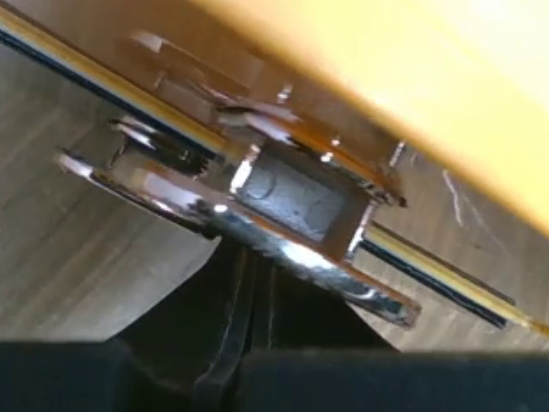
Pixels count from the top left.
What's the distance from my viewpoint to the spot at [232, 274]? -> Looks like 4.2 in.
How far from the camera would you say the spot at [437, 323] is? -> It's 9.3 in away.
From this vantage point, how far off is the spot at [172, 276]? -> Maybe 7.7 in.
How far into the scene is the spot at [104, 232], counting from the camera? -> It's roughly 7.3 in from the lens.
